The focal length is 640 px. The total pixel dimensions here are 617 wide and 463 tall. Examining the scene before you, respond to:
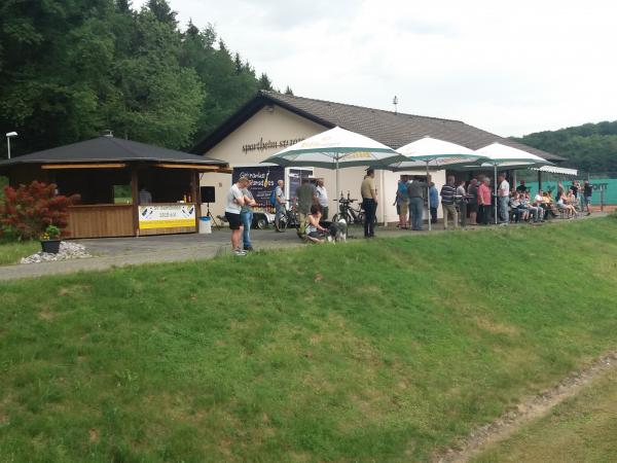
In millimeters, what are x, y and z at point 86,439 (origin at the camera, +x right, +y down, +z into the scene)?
(-1869, 1756, 5402)

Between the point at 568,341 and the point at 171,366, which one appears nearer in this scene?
the point at 171,366

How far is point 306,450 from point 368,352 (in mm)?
2499

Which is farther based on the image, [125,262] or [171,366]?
[125,262]

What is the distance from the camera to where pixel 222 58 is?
7150cm

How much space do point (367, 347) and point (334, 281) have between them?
1948 millimetres

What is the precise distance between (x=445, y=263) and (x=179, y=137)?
128 feet

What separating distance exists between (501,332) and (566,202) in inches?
717

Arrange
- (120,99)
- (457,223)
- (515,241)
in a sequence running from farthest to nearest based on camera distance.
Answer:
(120,99), (457,223), (515,241)

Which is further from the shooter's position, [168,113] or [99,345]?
[168,113]

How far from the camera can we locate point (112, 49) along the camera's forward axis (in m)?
39.2

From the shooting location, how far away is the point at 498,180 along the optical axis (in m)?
30.6

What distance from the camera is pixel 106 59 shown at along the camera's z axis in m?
38.1

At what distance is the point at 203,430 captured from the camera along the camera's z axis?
5957 millimetres

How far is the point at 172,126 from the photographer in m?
46.6

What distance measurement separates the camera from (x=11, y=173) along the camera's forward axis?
2042cm

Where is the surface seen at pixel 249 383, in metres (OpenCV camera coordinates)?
(-0.64, 1.63, 6.90)

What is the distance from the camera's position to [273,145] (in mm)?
25844

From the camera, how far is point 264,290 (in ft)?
30.5

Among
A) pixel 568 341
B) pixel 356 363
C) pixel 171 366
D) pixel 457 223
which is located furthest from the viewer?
pixel 457 223

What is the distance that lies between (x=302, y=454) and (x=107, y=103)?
40.1m

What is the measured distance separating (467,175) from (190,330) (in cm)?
2306

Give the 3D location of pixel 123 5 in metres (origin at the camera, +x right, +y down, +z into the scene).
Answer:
(-18.57, -22.70, 64.44)
